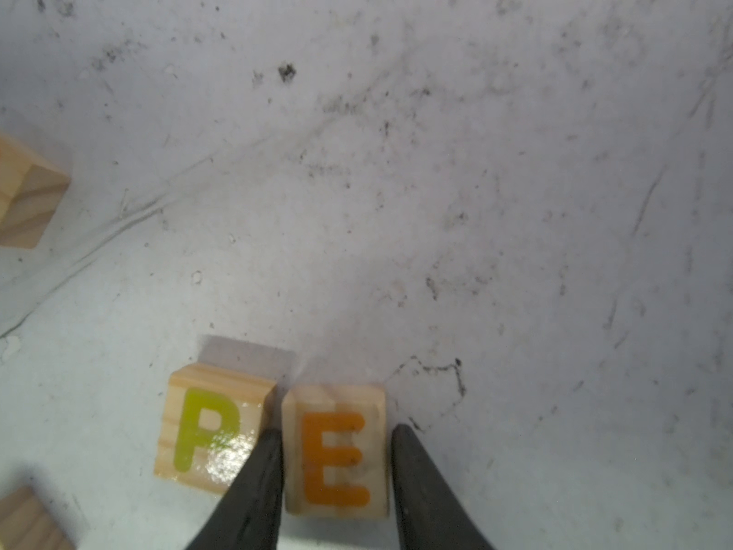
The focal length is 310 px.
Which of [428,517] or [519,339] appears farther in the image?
[519,339]

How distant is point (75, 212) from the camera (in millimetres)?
102

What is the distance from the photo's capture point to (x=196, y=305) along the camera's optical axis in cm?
10.1

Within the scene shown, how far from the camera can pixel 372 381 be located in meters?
0.101

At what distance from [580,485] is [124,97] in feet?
0.635

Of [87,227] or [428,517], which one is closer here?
[428,517]

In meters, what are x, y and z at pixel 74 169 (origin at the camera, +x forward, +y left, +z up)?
(0.102, 0.108, 0.036)

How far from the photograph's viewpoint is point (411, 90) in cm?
10.3

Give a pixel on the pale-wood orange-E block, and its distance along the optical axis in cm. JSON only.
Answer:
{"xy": [336, 458], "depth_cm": 8.6}

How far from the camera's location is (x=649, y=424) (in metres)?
0.102

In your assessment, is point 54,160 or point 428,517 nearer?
point 428,517

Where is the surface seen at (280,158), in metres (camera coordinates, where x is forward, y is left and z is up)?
(0.103, 0.030, 0.037)

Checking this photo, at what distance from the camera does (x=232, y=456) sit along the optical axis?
0.282ft

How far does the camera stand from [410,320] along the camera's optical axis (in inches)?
4.01

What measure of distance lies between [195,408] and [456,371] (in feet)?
0.263

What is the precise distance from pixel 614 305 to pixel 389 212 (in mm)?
73

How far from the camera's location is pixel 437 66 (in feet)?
0.340

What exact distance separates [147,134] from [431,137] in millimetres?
100
